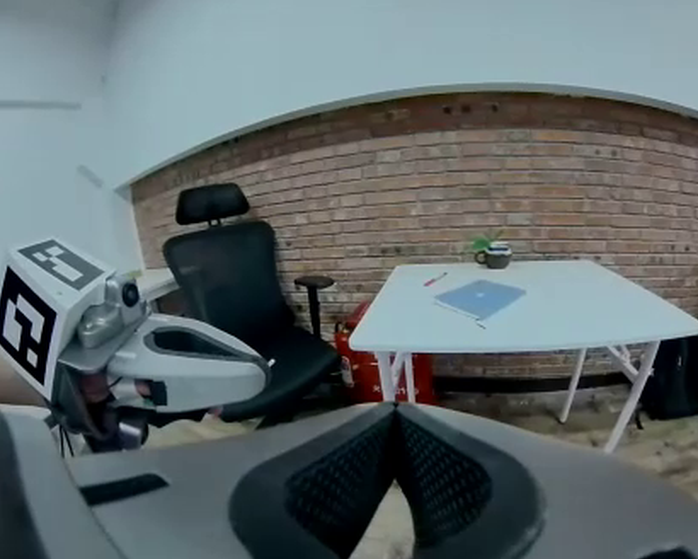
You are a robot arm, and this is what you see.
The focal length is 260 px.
### Am I right that pixel (x=535, y=106) is closer to the camera than pixel (x=222, y=430), or not?
1: No
2: Yes
2

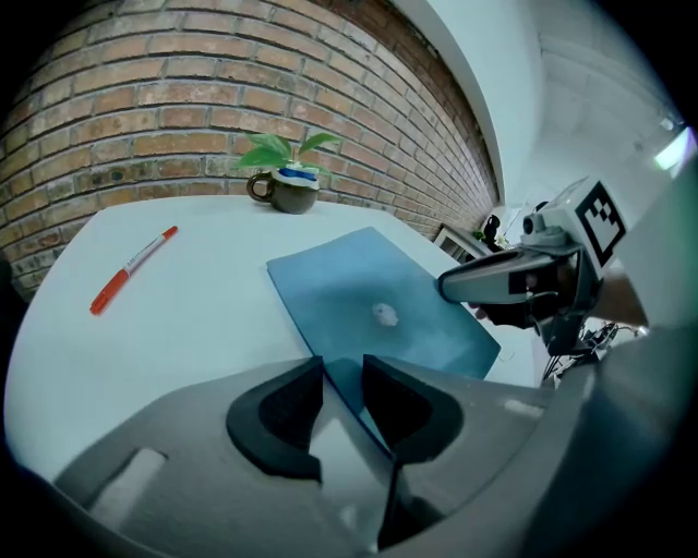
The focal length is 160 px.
### Am I right that pixel (x=407, y=322) is closer to the camera than pixel (x=252, y=165), or not?
1: No
2: Yes
2

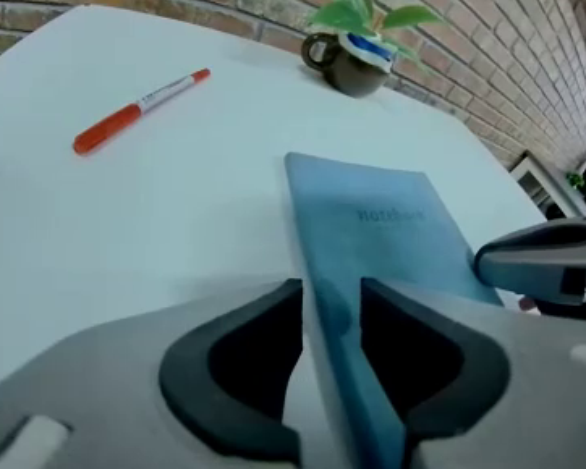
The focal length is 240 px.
### Am I right that pixel (x=512, y=23) is closer to the camera than pixel (x=245, y=110), or not?
1: No
2: Yes
1

